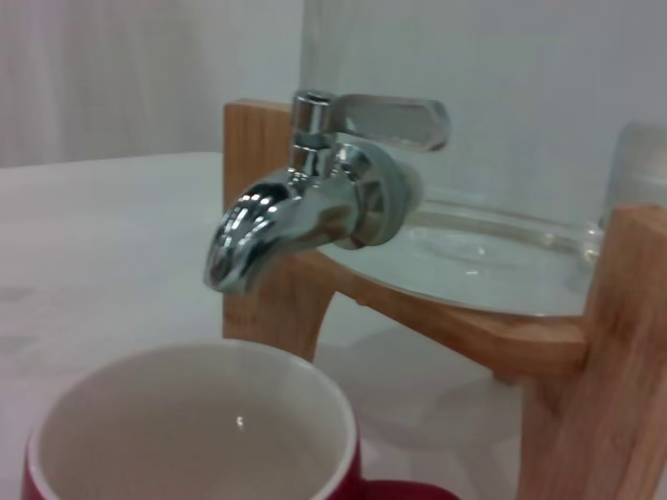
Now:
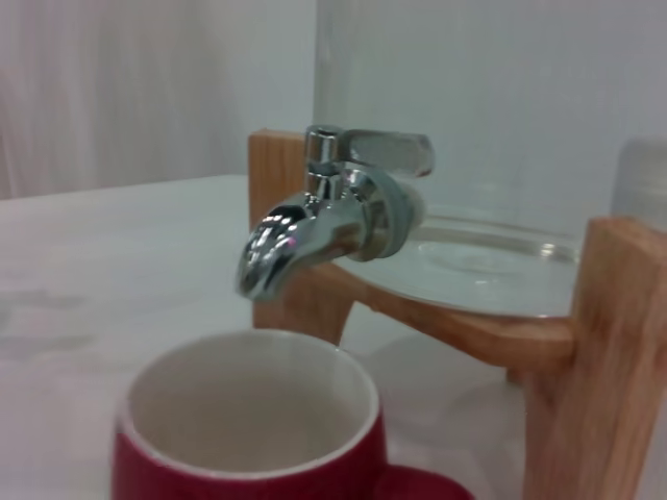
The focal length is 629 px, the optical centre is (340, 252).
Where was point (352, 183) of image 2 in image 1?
[343, 160]
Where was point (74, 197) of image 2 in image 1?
[33, 170]
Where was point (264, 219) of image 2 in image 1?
[240, 198]
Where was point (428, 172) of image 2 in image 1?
[441, 145]
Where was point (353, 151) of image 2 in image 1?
[349, 120]
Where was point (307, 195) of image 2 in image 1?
[291, 171]
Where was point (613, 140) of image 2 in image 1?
[641, 118]
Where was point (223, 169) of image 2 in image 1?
[195, 146]
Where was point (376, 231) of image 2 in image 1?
[369, 215]
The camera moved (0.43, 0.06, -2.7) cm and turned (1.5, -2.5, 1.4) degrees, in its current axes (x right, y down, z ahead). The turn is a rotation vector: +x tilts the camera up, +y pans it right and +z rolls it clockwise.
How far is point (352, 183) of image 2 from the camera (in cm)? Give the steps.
In image 1: (343, 160)
Lens distortion: small
Corrected for the turn = (343, 160) rotated by (-1.5, 2.5, -1.4) degrees = (368, 176)
Disparity in x = 368 − 352 = 16 px
Pixels from centre = 368 − 340 = 28 px
Depth = (focal length × move right − pixels from centre × move ahead) ÷ disparity = (629 × 0.43 − 28 × (-2.7)) ÷ 16 = (270.47 − (-75.6)) ÷ 16 = 346.07 ÷ 16 = 21.6 cm
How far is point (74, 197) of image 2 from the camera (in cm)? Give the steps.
In image 1: (33, 170)
Lens distortion: small
Corrected for the turn = (33, 170) rotated by (-1.5, 2.5, -1.4) degrees = (65, 195)
Disparity in x = 65 − 74 = -9 px, too small to triangulate
Depth ≈ 64.1 cm
